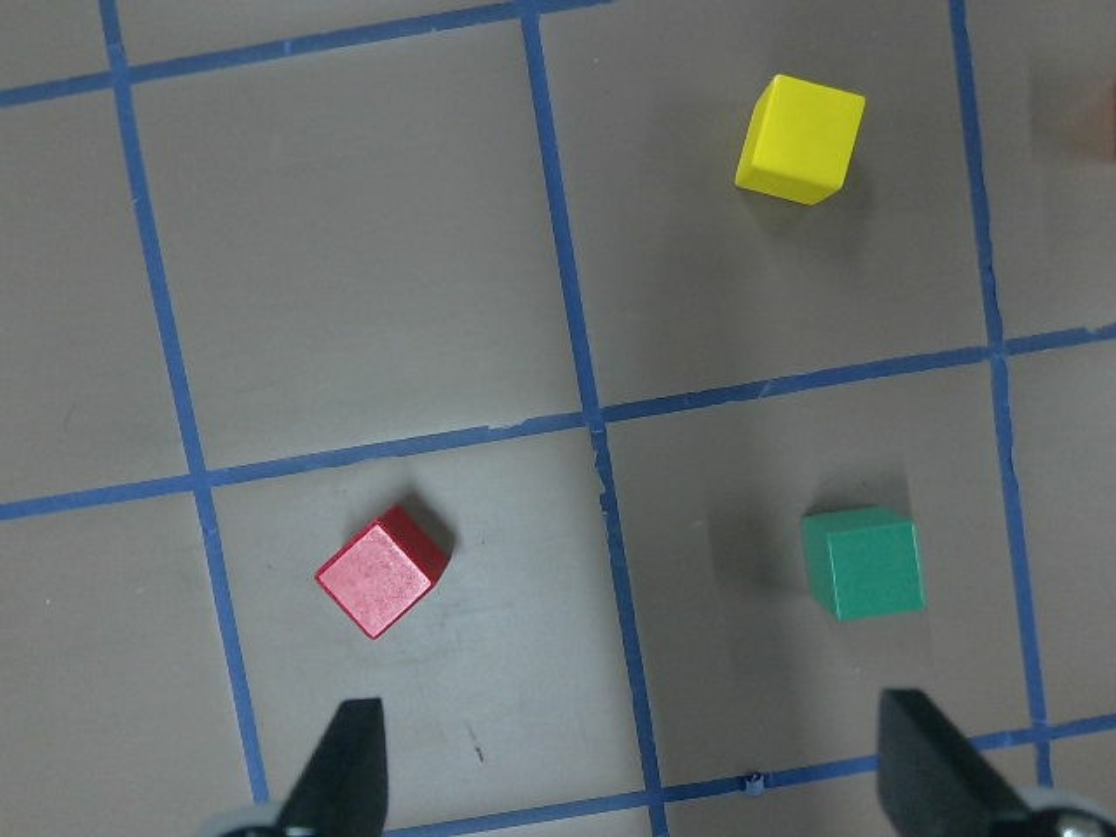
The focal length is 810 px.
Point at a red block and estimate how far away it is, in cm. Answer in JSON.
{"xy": [389, 565], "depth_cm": 44.0}
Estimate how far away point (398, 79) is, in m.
0.47
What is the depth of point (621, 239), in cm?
47.5
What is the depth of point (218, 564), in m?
0.49
